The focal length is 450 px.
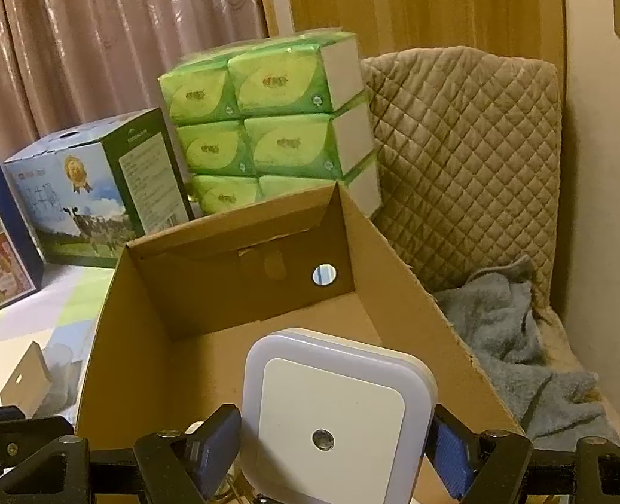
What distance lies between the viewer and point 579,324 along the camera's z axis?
839 millimetres

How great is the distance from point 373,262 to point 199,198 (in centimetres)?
39.0

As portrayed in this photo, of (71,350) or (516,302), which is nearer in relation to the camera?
(71,350)

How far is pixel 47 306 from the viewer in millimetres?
577

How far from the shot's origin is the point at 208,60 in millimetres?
535

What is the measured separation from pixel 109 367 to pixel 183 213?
0.401 metres

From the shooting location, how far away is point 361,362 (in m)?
0.115

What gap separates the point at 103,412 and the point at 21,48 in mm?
1476

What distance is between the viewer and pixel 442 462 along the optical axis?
103mm

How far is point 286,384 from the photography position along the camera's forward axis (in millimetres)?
123

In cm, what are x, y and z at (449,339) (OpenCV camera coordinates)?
(7.3, 4.5, 22.3)

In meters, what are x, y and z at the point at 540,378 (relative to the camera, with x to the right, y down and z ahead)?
(0.351, 0.185, 0.595)

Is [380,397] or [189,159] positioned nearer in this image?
[380,397]

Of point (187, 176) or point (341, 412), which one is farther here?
point (187, 176)

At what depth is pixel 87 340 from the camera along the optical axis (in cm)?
49.2

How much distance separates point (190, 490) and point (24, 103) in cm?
169.5

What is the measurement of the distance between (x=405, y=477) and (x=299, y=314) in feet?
1.149

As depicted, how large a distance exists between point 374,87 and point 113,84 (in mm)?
1133

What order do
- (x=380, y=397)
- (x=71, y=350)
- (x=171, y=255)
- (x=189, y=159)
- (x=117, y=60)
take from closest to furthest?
(x=380, y=397) < (x=171, y=255) < (x=71, y=350) < (x=189, y=159) < (x=117, y=60)

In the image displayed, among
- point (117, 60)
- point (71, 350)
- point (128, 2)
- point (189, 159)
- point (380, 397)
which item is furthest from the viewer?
point (117, 60)

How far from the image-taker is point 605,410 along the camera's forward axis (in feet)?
1.937

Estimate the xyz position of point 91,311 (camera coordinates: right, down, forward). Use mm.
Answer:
(-292, 72, 543)

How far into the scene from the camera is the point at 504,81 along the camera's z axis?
0.650 meters
